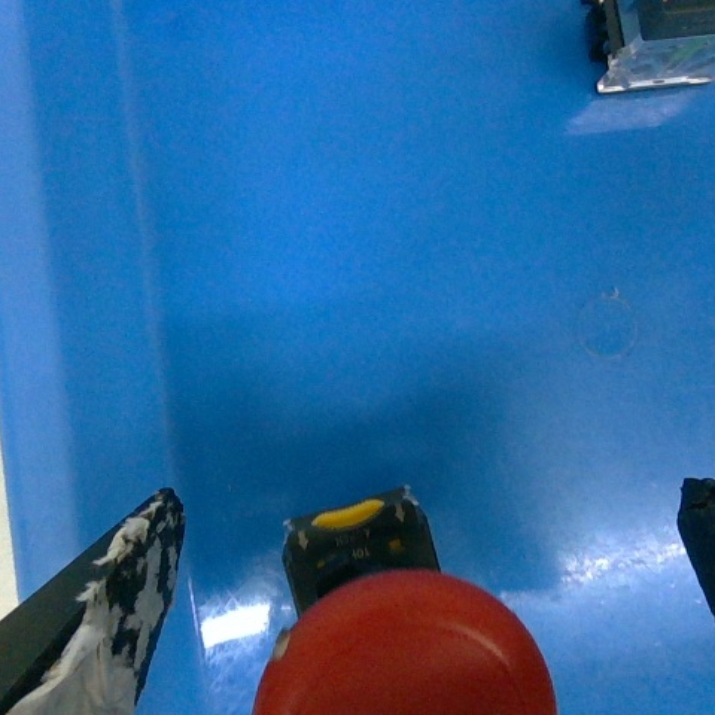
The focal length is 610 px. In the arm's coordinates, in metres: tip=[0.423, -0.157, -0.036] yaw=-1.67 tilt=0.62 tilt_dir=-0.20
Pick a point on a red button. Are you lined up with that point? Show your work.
Red button: at (404, 647)
Spot straight below the gripper: (415, 488)
Gap right in the picture ≈ -0.008 m
Gap up in the picture ≈ -0.011 m
Picture right, in the arm's axes = (cos(yaw), sin(yaw)) = (cos(-1.67), sin(-1.67)) = (-0.099, -0.995)
Picture up, in the arm's axes = (-sin(yaw), cos(yaw)) = (0.995, -0.099)
Move = gap right × picture right + gap up × picture up = -0.008 × (-0.099, -0.995) + (-0.011) × (0.995, -0.099) = (-0.010, 0.009) m
Target = tip + move = (0.423, -0.157) + (-0.010, 0.009) = (0.413, -0.148) m
Length of the move = √((-0.010)² + 0.009²) = 0.013 m
Lined up (within 0.02 m)? 0.013 < 0.02, so yes
